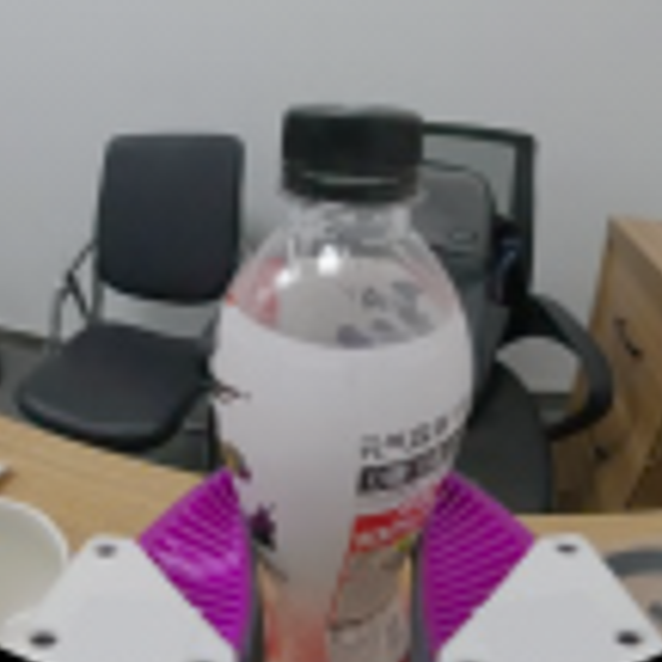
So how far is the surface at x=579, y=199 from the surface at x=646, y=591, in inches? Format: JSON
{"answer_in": 47.8}
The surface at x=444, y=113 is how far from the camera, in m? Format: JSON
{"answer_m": 1.221}
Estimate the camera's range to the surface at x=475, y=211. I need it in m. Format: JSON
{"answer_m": 0.813}
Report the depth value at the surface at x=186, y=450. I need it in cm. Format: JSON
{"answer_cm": 153.3}
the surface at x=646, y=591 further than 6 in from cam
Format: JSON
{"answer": true}
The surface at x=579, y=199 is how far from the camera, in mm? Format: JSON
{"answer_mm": 1256}
